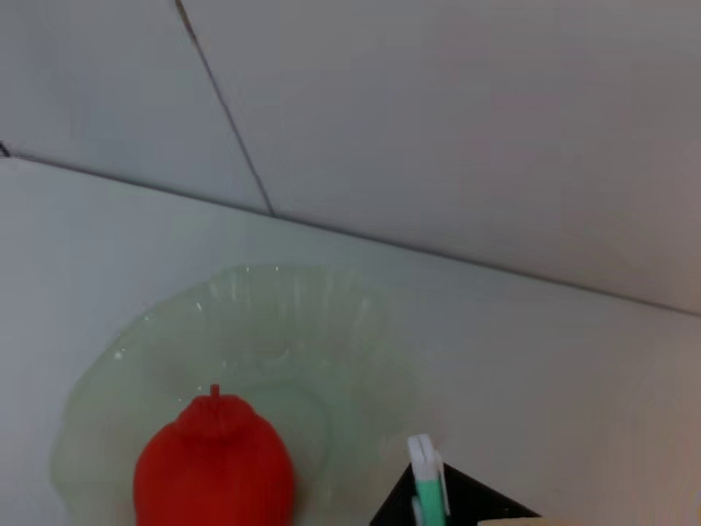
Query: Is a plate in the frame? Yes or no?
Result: yes
